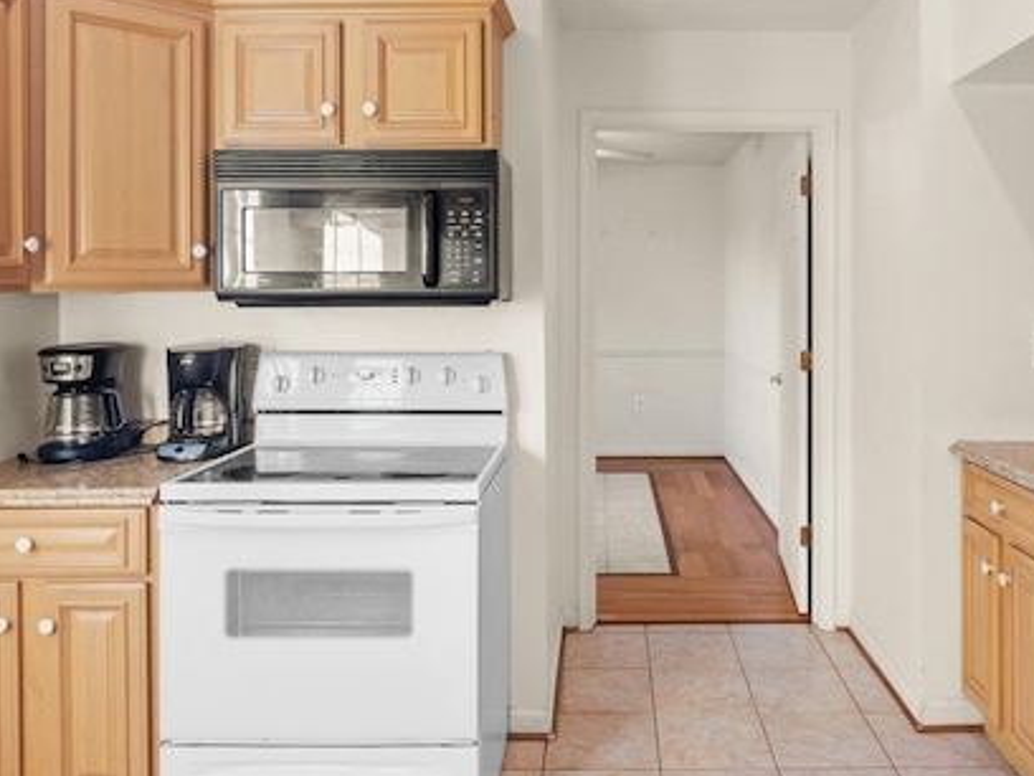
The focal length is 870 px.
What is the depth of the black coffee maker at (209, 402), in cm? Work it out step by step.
Edge pixels: (208, 343), (208, 459)
Real size ≈ 31.8 cm
Apparent size = 459 - 343 = 116 px
Distance from the camera = focal length * real size / apparent size = 870 * 31.8 / 116 = 238.5 cm
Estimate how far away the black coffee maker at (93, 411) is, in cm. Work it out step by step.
Edge pixels: (86, 343), (86, 461)
Real size ≈ 31.6 cm
Apparent size = 461 - 343 = 118 px
Distance from the camera = focal length * real size / apparent size = 870 * 31.6 / 118 = 233.0 cm
